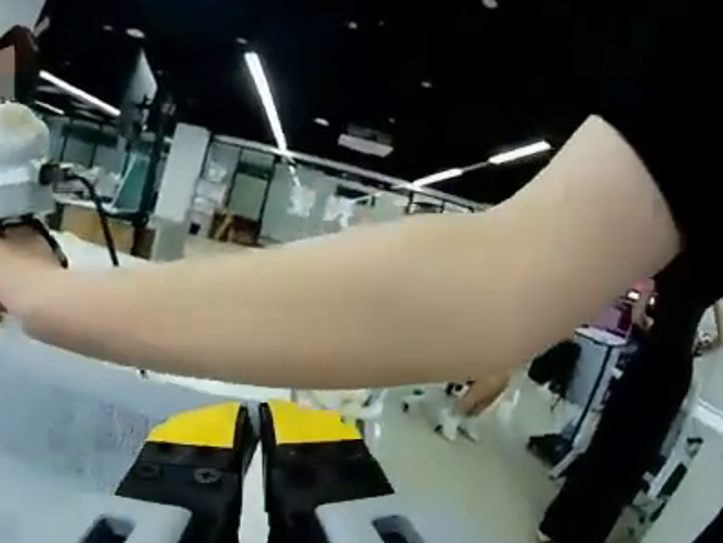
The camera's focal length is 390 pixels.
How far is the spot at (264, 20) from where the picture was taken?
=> The camera is 2824 mm from the spot at (264, 20).
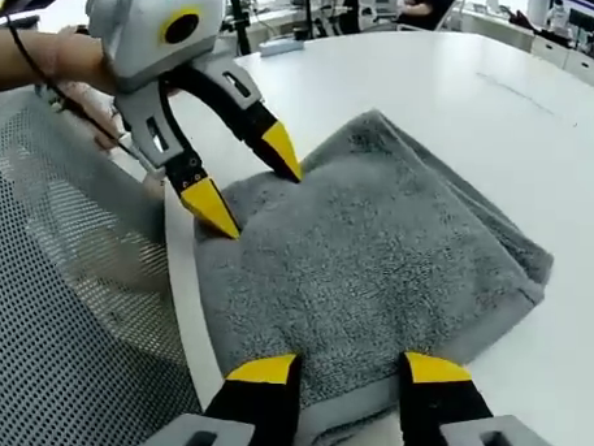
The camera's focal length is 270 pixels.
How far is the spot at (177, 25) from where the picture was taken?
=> The camera is 114 mm from the spot at (177, 25).
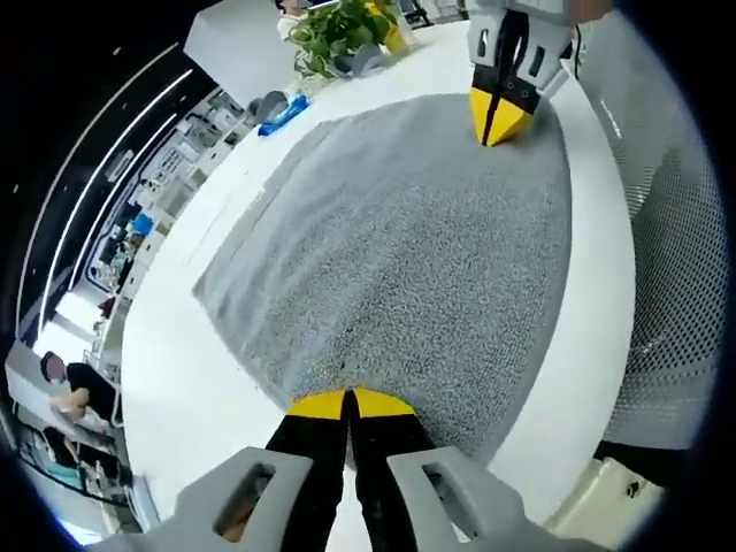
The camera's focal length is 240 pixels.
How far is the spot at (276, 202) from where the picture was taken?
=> The camera is 276 mm from the spot at (276, 202).
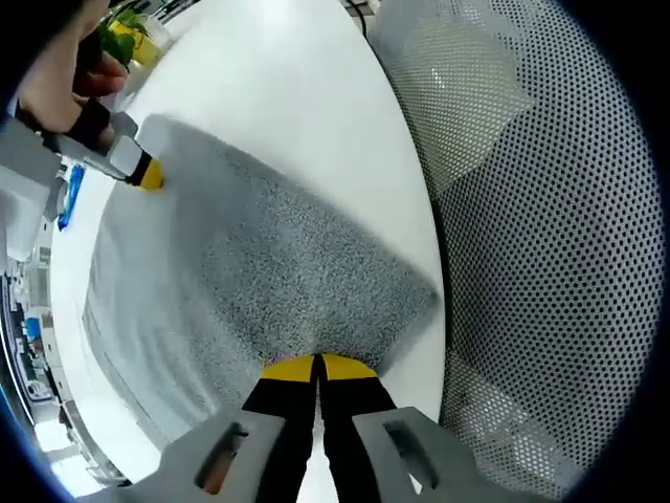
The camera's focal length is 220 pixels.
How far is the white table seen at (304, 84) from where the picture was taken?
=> The camera is 147 mm from the white table seen at (304, 84).
